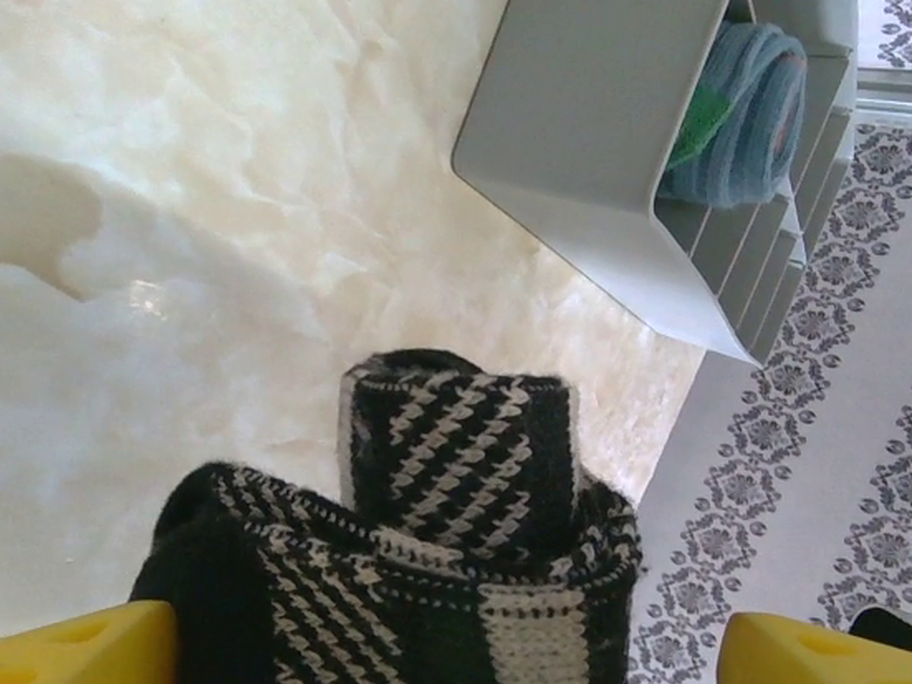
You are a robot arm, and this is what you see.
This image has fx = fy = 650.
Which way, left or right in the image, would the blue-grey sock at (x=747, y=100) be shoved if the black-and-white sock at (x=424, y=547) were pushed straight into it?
Right
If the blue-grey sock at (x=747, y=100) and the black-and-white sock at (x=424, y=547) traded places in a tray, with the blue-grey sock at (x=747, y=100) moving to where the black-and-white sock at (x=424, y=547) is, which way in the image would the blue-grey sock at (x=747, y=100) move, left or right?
Left
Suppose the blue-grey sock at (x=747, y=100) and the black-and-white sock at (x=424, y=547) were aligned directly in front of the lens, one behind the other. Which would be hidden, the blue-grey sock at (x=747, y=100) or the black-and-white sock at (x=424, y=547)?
The blue-grey sock
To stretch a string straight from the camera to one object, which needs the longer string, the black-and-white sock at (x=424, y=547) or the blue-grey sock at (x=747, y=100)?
The blue-grey sock
